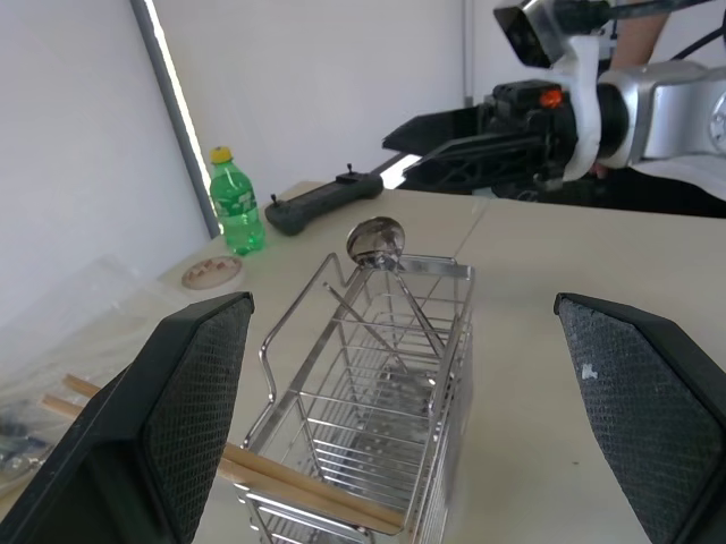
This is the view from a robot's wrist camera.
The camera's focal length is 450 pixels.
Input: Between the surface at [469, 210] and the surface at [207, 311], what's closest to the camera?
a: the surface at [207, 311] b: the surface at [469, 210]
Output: a
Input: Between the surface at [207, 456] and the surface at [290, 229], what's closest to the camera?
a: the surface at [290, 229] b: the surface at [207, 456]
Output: b
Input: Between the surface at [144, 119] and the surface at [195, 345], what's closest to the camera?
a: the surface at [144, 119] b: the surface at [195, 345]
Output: b
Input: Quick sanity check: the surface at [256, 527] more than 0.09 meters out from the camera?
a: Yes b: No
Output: a
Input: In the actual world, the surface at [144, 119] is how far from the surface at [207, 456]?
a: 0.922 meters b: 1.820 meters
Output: a
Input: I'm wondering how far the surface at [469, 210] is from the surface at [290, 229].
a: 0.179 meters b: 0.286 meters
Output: b
